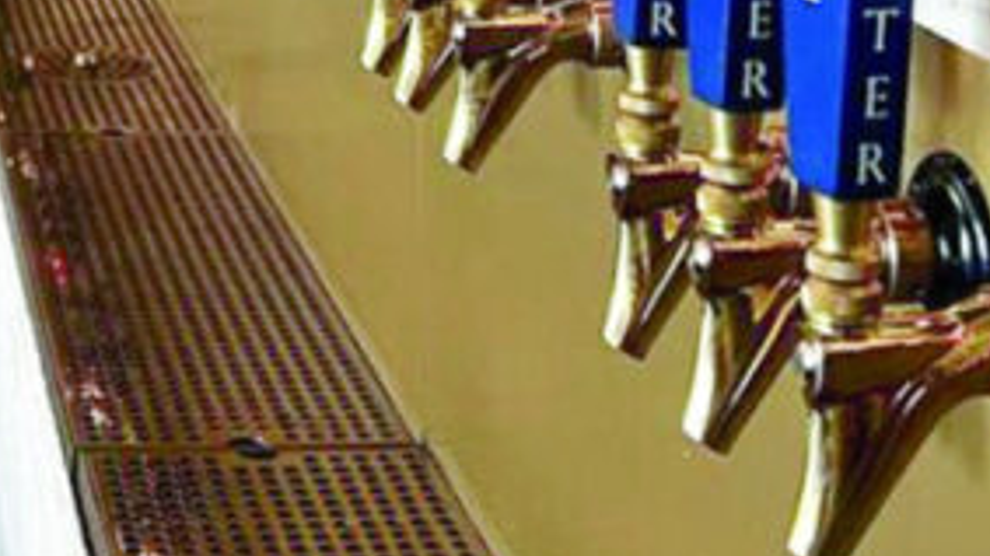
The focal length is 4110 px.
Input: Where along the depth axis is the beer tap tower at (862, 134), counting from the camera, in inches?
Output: About 48.0 in
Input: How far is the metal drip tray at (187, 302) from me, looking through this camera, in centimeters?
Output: About 214.2 cm
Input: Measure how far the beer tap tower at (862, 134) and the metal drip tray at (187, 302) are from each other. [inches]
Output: About 38.3 in
